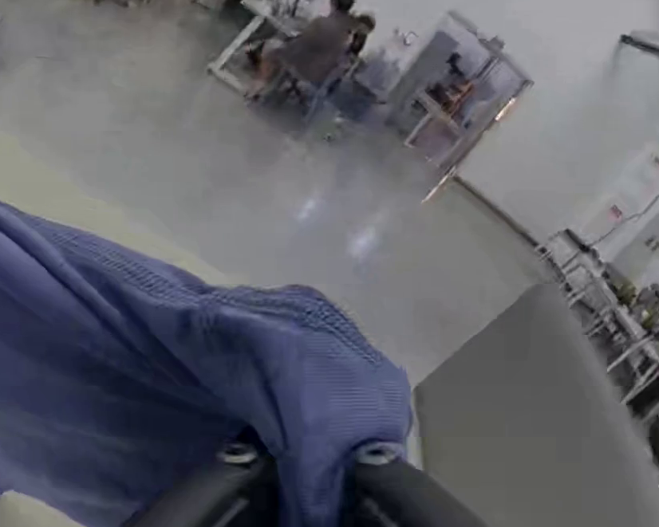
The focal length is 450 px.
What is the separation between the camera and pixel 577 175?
22.924 feet

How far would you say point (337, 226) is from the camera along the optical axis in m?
3.14

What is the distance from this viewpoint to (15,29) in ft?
7.33

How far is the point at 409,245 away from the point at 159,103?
2.28 meters

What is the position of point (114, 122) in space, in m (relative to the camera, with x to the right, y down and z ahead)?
(-1.201, -0.783, 2.265)

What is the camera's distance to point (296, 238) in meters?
2.66

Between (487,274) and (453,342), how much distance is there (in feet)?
6.29

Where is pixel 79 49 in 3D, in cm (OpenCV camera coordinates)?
(-173.0, -147.8, 259.1)

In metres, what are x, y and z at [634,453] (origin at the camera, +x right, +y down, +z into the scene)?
(0.515, 0.325, 0.616)

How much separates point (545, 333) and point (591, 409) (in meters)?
0.25

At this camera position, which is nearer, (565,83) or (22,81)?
(22,81)

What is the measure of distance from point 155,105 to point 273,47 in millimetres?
1282

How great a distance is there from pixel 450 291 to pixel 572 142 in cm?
486.8

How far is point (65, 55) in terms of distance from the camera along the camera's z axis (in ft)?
7.88

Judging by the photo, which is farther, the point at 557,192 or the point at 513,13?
the point at 557,192

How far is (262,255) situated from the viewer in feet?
7.56

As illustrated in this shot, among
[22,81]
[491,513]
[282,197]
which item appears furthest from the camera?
[282,197]

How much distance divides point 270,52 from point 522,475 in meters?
3.60

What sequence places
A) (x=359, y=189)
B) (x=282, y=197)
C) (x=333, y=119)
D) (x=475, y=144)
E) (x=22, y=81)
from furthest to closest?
(x=475, y=144) → (x=333, y=119) → (x=359, y=189) → (x=282, y=197) → (x=22, y=81)

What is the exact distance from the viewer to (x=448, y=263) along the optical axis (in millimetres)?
4099

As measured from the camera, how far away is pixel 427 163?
684.5 centimetres

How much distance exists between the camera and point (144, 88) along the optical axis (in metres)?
2.78
